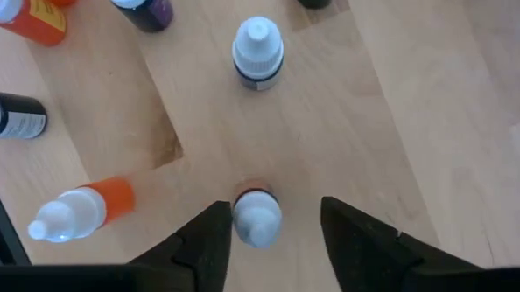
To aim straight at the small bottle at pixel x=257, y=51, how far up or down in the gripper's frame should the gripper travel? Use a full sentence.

In the gripper's frame, the small bottle at pixel x=257, y=51 sits relative to its pointing line, up or down, at 5.7 centimetres up.

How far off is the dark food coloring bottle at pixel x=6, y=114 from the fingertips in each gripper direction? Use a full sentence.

Relative to the jaws and in their own frame, the dark food coloring bottle at pixel x=6, y=114 is 10.7 centimetres left, 3.4 centimetres up and 1.4 centimetres forward.

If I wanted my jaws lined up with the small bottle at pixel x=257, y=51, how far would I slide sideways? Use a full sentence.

To be in line with the small bottle at pixel x=257, y=51, the fingertips should slide 0.9 centimetres left.

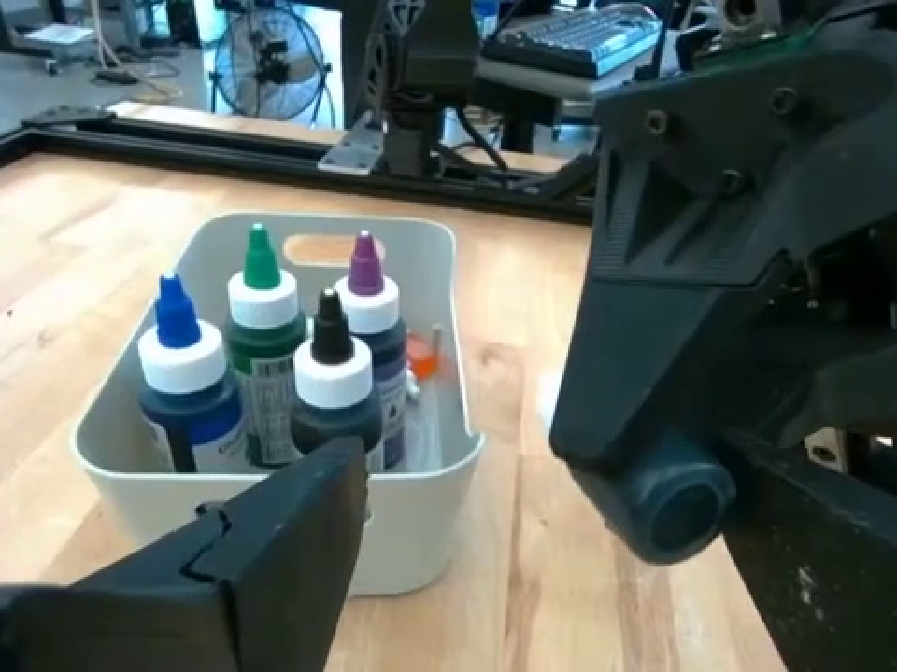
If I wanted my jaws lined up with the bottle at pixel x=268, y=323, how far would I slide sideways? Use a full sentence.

To be in line with the bottle at pixel x=268, y=323, the fingertips should slide 9.7 centimetres left.

